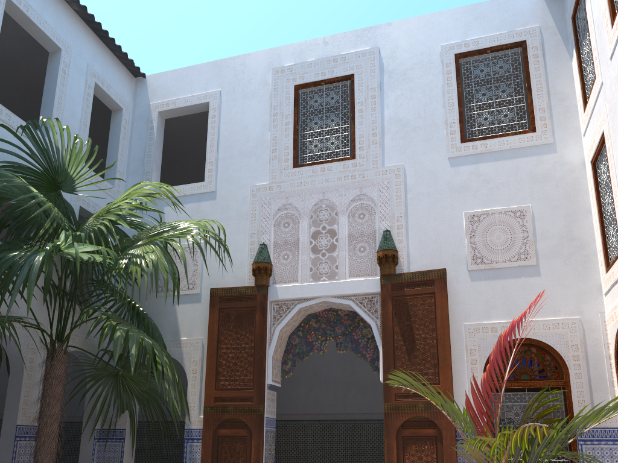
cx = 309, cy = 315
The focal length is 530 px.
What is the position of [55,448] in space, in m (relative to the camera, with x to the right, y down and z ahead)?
(-1.94, 1.02, 4.04)

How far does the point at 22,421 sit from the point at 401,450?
313 centimetres

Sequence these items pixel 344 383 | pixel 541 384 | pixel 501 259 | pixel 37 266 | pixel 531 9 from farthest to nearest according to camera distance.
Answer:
1. pixel 344 383
2. pixel 531 9
3. pixel 501 259
4. pixel 541 384
5. pixel 37 266

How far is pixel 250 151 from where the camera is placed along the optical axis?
5542 millimetres

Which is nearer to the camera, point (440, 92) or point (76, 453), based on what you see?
point (440, 92)

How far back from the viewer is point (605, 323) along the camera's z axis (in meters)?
4.16

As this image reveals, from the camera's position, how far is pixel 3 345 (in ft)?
14.4

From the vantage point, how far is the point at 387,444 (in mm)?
4356

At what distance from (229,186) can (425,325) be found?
8.31ft

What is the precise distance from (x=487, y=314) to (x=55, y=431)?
11.7 feet

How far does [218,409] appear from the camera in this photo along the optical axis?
15.8 ft

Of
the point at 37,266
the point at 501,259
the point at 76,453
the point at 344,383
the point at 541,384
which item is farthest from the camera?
the point at 76,453

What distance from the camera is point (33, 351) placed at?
14.8 feet

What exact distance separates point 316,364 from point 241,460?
3126mm

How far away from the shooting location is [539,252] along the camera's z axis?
14.6 feet

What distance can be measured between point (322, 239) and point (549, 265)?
2.01 m

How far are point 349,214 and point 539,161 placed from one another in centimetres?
173

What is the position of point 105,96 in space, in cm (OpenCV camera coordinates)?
(-222, -239, 577)

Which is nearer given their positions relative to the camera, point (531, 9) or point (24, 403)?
point (24, 403)

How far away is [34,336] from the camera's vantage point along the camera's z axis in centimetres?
454

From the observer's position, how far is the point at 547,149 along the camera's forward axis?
463 cm

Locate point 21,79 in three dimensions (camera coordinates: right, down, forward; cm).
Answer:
(-344, -281, 632)

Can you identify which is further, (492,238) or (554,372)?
(492,238)
